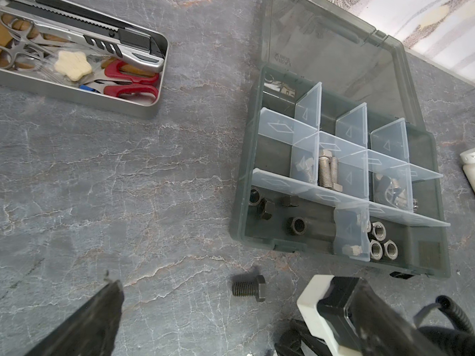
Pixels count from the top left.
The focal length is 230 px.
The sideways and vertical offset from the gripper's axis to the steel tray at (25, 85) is 0.192 metres left and 0.053 metres up.
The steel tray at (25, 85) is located 0.254 metres from the end effector's fingertips.
